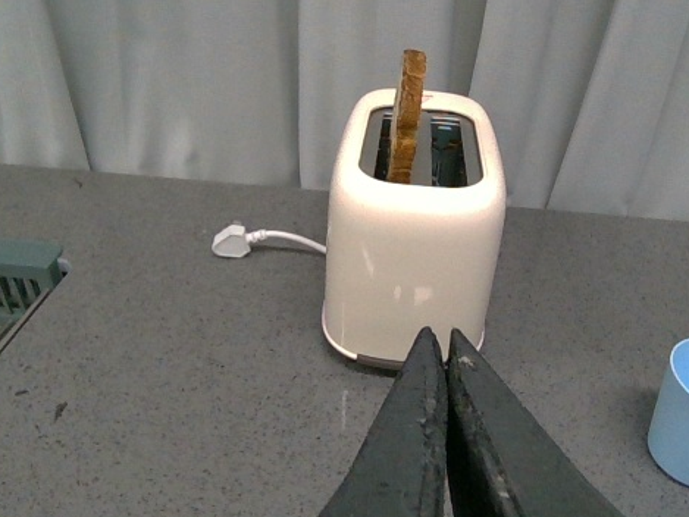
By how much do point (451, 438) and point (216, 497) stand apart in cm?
34.3

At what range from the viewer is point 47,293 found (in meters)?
0.60

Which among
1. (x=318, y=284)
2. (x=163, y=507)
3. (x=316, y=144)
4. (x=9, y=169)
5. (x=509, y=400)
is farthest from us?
(x=9, y=169)

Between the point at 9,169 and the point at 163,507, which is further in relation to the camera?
the point at 9,169

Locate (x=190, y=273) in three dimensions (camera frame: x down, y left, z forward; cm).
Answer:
(1.5, 15.1, 58.7)

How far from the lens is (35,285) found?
0.60m

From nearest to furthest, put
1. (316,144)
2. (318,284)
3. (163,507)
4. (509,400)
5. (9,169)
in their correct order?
1. (509,400)
2. (163,507)
3. (318,284)
4. (316,144)
5. (9,169)

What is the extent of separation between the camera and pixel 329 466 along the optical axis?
40.7cm

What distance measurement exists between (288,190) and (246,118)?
100 millimetres

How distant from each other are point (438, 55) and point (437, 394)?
23.30 inches

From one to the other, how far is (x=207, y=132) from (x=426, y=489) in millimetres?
698

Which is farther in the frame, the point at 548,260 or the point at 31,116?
the point at 31,116

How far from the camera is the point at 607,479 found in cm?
40.0

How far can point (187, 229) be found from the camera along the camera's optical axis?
65.3 centimetres

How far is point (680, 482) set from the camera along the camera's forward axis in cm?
39.6

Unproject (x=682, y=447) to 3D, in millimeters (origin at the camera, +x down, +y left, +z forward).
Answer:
(125, -224, 376)

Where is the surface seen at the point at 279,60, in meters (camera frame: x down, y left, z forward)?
(-0.222, 0.072, 0.656)

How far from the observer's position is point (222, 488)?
0.39 metres

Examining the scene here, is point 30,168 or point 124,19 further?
point 30,168

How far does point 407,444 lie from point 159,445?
390 millimetres

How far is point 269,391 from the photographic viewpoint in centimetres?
46.1

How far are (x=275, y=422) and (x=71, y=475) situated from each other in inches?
5.40

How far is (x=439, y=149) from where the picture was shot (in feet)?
1.69
